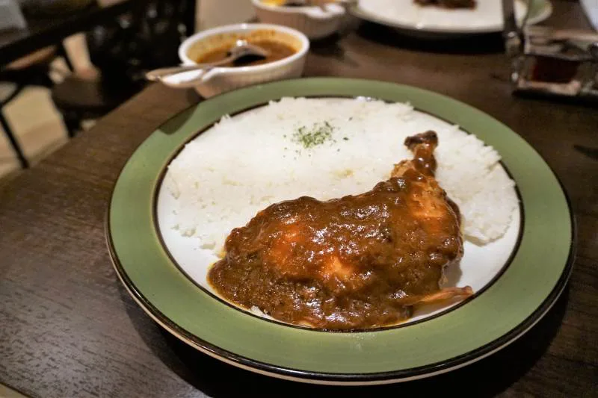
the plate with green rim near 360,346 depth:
13 inches
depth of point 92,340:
14 inches
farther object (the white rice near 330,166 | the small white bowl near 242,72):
the small white bowl
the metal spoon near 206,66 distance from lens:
21 inches
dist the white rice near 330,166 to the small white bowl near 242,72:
5 inches
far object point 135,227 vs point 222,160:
point 222,160
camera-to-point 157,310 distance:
13 inches
